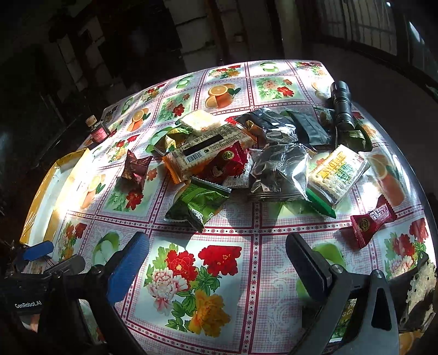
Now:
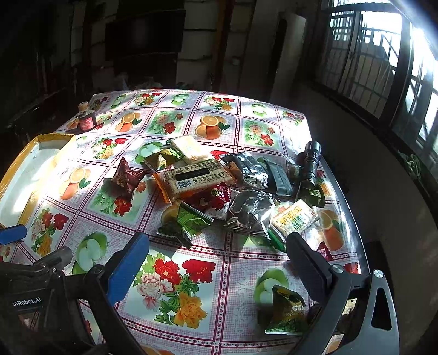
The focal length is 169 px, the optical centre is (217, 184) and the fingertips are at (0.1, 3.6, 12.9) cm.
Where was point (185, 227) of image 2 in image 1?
[194, 205]
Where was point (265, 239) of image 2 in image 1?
[305, 202]
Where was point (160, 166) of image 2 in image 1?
[169, 147]
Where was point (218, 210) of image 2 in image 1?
[237, 177]
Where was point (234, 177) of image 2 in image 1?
[254, 137]
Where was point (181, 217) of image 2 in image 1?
[186, 194]
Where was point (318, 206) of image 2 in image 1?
[364, 150]
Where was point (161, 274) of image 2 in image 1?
[173, 269]
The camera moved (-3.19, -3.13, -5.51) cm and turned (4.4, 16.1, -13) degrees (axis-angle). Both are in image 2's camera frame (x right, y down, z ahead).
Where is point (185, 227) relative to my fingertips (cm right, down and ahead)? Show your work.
Match in image 1: (194, 205)
Lens distortion: small
Corrected for the turn = (194, 205) rotated by (-4.4, -16.1, 13) degrees = (136, 209)
Shift in x = 136 - 185 = -49 px
Pixels from centre = 136 - 217 = -81 px
Depth = (focal length · move right - pixels from centre · move ahead) / shift = (169 · (-3.19) - (-81) · (-5.51)) / (-49) = (-539.11 - 446.31) / (-49) = -985.42 / (-49) = 20.1 cm
Right of the camera ≈ -3.9 cm
Down from the camera ≈ 5.3 cm
From the fingertips = (right, down, depth) - fingertips = (-3.9, 5.3, 20.1) - (0.1, 3.6, 12.9) = (-4.0, 1.7, 7.2) cm
Between the fingers? no
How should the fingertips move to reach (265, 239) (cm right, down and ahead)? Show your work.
Match in image 1: (305, 202)
Lens distortion: too large to triangulate
Depth ≈ 23.0 cm
Right of the camera ≈ 7.1 cm
Down from the camera ≈ 8.0 cm
From the fingertips = (right, down, depth) - fingertips = (7.1, 8.0, 23.0) - (0.1, 3.6, 12.9) = (7.0, 4.4, 10.1) cm
Between the fingers? no
